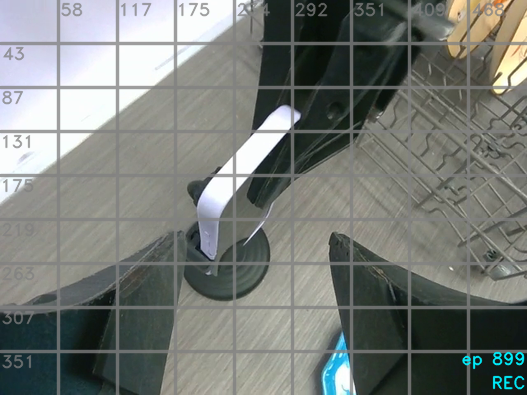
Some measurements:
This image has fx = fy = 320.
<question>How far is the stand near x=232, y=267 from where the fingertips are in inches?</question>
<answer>The separation between the fingertips and the stand near x=232, y=267 measures 10.0 inches.</answer>
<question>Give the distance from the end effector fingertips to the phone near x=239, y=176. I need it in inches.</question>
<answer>Distance from the claw tips to the phone near x=239, y=176 is estimated at 1.2 inches.</answer>
